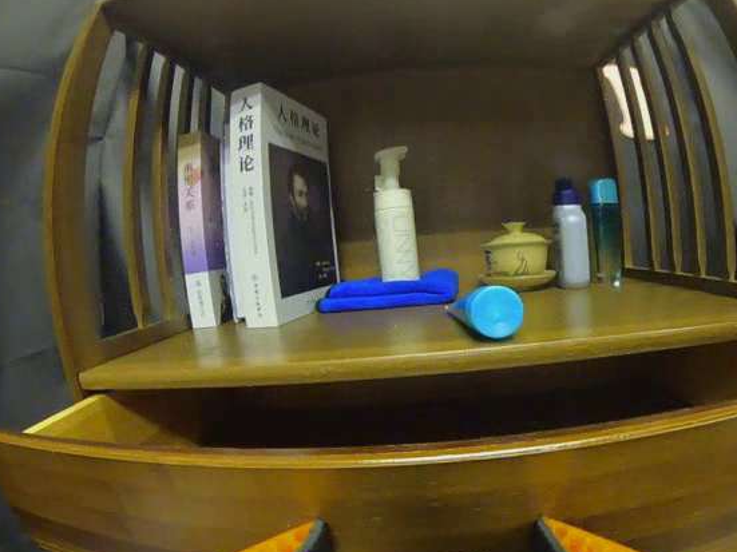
Which is the more faraway one, the spot at pixel (x=82, y=453) or the spot at pixel (x=467, y=524)? Answer: Between the spot at pixel (x=82, y=453) and the spot at pixel (x=467, y=524), the more distant from the lens is the spot at pixel (x=82, y=453).
Please report the distance between the lens and the spot at pixel (x=694, y=488). Answer: Along the camera's viewing axis, the spot at pixel (x=694, y=488) is 4.4 inches out.
From where the camera stands, is the spot at pixel (x=258, y=325) or the spot at pixel (x=375, y=150) closer? Answer: Between the spot at pixel (x=258, y=325) and the spot at pixel (x=375, y=150), the one closer to the camera is the spot at pixel (x=258, y=325).
